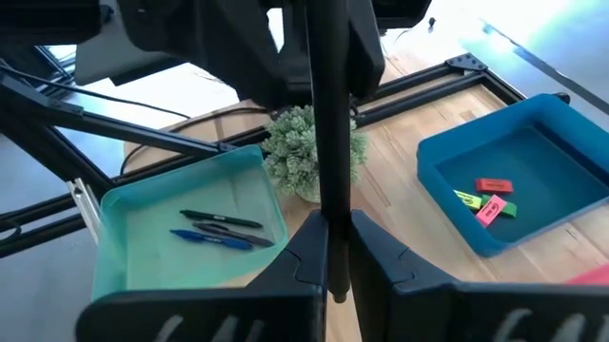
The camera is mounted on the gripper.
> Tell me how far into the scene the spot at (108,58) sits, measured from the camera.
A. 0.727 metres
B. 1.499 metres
A
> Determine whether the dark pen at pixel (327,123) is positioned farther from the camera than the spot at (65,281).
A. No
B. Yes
A
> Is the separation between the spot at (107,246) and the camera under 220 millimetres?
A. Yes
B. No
B
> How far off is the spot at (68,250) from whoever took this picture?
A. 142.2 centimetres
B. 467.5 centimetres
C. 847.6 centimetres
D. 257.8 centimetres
A
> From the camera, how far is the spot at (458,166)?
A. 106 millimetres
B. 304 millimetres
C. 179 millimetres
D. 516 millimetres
D
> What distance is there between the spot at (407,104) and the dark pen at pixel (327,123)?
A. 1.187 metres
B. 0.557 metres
B
